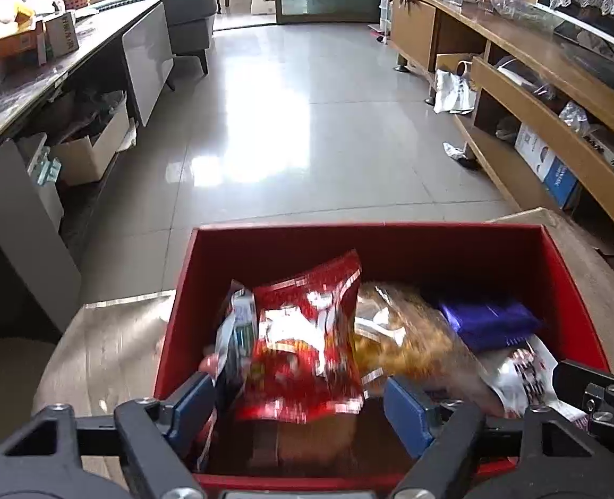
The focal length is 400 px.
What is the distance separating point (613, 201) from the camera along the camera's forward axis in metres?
0.416

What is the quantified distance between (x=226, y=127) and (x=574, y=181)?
90.2 cm

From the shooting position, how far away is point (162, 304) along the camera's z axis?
1.001ft

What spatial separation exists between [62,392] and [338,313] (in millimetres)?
221

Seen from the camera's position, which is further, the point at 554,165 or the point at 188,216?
the point at 188,216

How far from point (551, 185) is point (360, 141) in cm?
51.8

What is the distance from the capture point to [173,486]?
0.059 metres

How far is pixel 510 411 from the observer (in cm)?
19.3

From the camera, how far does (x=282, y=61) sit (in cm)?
154.3

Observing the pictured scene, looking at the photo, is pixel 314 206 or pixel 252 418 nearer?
pixel 252 418

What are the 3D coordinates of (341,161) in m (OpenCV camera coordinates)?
(0.083, -0.214, 0.945)

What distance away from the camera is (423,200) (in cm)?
83.3

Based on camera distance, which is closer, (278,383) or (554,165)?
(278,383)

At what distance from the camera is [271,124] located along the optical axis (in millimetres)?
1102

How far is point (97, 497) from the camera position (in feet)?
0.166

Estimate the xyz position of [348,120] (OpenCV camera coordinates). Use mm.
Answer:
(120, -379, 1115)

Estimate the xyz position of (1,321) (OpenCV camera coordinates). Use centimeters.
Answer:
(-41.9, 8.6, 41.7)

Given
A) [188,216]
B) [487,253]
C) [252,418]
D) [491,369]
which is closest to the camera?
[252,418]

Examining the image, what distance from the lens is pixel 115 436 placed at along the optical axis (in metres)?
0.083

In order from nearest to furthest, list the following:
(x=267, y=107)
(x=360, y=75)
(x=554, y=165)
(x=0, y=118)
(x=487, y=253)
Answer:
(x=487, y=253) → (x=0, y=118) → (x=554, y=165) → (x=267, y=107) → (x=360, y=75)

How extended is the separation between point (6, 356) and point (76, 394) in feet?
1.112

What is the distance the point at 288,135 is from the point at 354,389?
95.3 cm

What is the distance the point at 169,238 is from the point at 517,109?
2.338 ft
